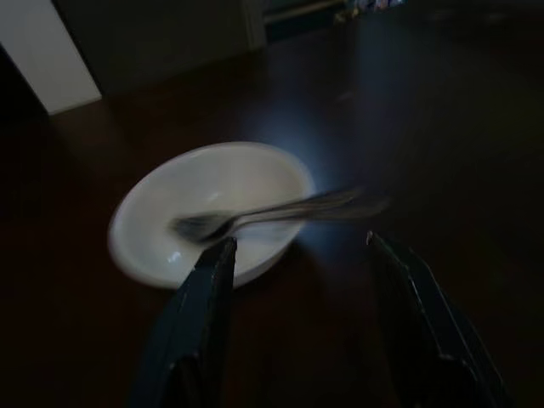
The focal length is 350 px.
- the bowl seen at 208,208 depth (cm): 28
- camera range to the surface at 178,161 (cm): 28
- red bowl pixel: no red bowl in this image
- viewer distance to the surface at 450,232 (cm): 24
